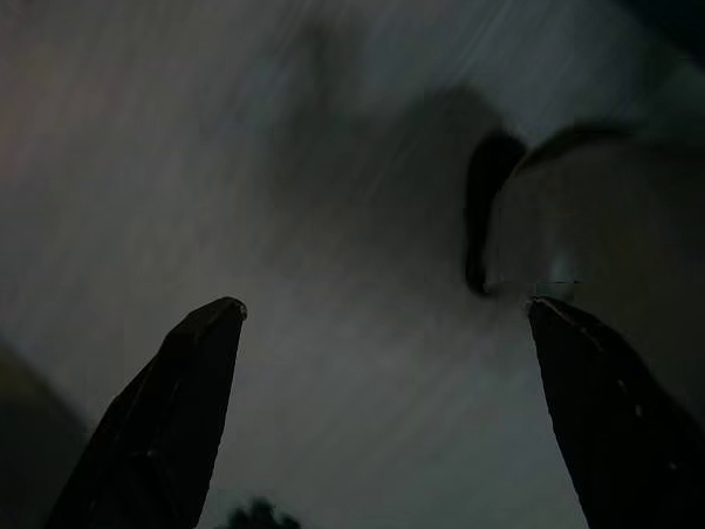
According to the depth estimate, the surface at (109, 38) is 51.7cm from the camera.
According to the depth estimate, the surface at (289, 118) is 53.5cm from the camera.
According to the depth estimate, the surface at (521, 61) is 49.2cm from the camera.
